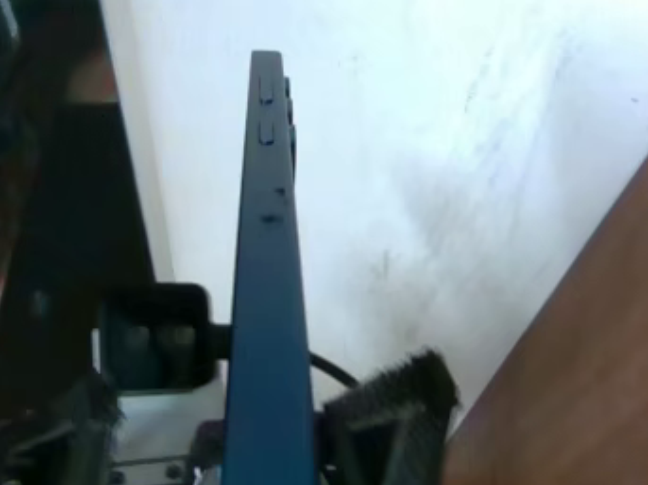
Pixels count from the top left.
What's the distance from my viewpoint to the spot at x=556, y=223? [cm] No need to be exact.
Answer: around 53cm
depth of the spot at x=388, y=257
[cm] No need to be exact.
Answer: around 56cm
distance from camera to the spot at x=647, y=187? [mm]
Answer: around 473mm
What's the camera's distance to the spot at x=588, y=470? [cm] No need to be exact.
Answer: around 53cm
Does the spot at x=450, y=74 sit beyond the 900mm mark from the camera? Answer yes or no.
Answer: no
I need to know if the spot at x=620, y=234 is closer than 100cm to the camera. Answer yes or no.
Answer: yes
